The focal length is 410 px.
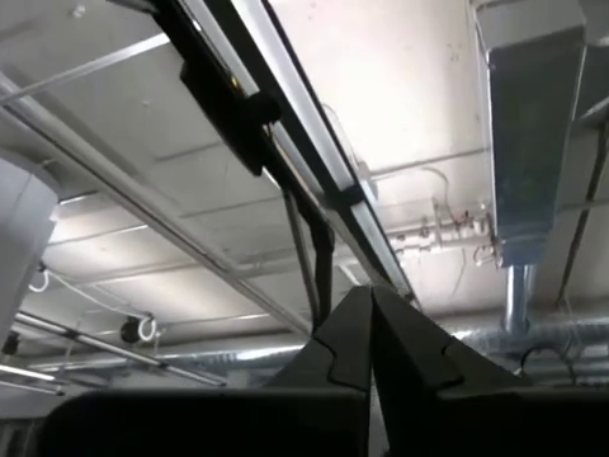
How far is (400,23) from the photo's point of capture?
72.40 inches

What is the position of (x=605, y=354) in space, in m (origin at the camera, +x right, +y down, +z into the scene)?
(3.316, 1.390, 4.246)

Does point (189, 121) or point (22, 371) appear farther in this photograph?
point (22, 371)

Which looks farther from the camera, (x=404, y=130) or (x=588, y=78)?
(x=404, y=130)

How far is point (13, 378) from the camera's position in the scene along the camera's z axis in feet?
18.130

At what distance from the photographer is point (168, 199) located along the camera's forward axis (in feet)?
10.166

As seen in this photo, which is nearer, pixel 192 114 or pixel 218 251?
pixel 192 114

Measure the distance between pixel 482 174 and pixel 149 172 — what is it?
2228 mm

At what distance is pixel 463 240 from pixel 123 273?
3174 millimetres

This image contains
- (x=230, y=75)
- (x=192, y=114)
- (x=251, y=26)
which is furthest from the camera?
(x=192, y=114)

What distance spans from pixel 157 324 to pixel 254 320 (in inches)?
49.57

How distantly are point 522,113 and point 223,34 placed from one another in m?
1.335

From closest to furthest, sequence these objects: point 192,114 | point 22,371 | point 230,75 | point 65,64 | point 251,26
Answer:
point 230,75 → point 251,26 → point 65,64 → point 192,114 → point 22,371

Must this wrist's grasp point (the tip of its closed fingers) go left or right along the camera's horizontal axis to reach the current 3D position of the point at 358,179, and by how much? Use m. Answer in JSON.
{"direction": "right", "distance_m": 0.206}

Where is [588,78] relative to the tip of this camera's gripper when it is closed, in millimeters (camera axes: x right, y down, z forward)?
(1148, -638, 1493)

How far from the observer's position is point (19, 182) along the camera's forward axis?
2.789 m

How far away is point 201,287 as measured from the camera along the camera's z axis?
168.19 inches

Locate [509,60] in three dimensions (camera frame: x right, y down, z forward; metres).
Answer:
(0.784, -0.643, 1.514)

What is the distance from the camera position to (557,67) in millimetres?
1519

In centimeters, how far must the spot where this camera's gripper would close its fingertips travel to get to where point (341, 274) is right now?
383.5

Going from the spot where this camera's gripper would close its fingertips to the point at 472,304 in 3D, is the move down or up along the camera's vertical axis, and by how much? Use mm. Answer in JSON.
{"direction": "down", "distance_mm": 768}

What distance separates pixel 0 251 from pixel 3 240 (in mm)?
73

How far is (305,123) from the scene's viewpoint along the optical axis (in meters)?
1.345

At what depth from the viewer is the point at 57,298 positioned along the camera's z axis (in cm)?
458.2

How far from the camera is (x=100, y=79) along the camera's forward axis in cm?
225.2

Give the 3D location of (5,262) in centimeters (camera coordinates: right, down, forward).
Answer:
(-181.5, 20.6, 262.7)

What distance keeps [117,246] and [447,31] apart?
315.1 cm
